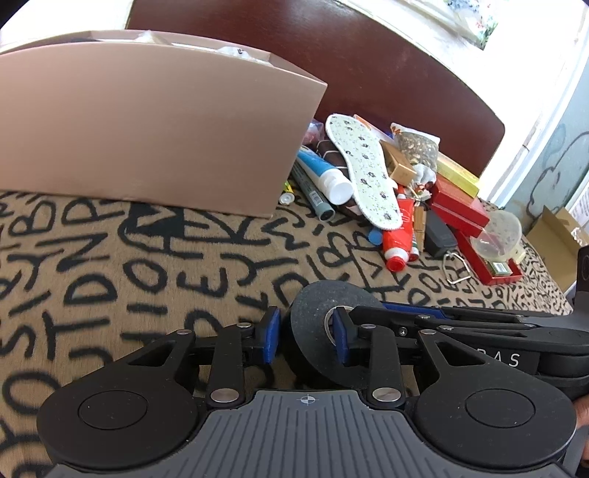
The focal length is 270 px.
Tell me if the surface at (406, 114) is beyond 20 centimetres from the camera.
yes
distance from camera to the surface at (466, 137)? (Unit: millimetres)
Looks like 550 millimetres.
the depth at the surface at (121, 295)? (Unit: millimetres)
Around 131 millimetres.
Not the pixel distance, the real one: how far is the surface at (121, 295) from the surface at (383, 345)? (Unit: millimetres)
approx 139 millimetres
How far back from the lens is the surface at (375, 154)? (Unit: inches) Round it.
Roughly 13 inches from the viewpoint.
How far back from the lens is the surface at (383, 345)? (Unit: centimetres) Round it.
It's roughly 9 centimetres from the lens.
